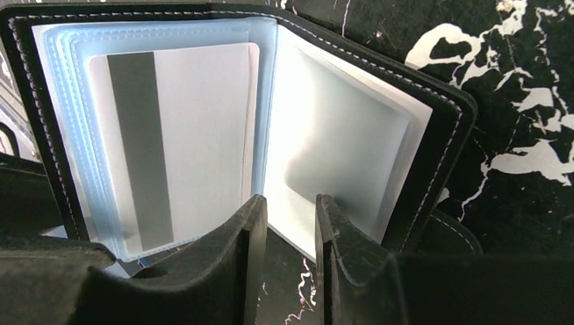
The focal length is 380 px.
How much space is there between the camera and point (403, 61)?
0.110m

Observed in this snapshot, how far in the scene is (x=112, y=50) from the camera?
0.367ft

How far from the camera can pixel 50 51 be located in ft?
0.345

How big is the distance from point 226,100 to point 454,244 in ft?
0.302

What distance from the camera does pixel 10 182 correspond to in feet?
0.459

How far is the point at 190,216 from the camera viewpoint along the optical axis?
0.160 m

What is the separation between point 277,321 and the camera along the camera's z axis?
23.3 cm

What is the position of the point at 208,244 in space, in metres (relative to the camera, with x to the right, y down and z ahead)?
(-0.019, 0.020, 0.095)

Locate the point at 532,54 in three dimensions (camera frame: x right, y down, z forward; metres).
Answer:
(0.059, -0.026, 0.086)

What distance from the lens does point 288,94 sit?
139 millimetres

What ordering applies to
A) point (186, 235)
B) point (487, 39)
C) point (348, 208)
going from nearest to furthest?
point (487, 39), point (348, 208), point (186, 235)

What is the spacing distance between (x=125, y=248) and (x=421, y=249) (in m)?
0.114

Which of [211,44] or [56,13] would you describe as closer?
[56,13]

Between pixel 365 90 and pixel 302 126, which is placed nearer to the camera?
pixel 365 90

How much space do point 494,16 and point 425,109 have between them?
29mm

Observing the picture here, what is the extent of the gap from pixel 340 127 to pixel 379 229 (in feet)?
0.128

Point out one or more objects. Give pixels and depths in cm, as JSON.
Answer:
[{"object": "card holder", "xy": [454, 127], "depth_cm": 10.2}, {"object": "white credit card", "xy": [199, 136], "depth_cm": 14.0}]

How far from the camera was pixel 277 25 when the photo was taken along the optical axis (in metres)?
0.132
